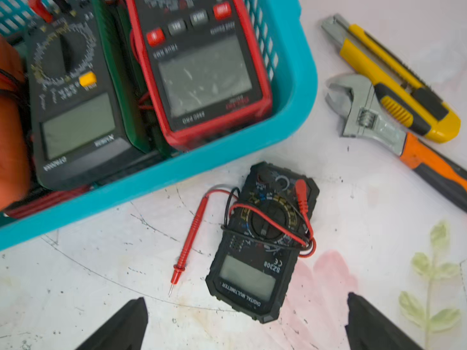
From the end effector fingertips to the black multimeter at column 250, row 270 it is 0.09 m.
The turquoise basket at column 278, row 14 is positioned to the gripper's right.
The yellow utility knife at column 409, row 99 is positioned to the gripper's right.
Along the tool axis, the turquoise basket at column 278, row 14 sits beyond the tool tip by 0.10 m.
The approach-axis offset between the TCP and the yellow utility knife at column 409, row 99 is 0.15 m.
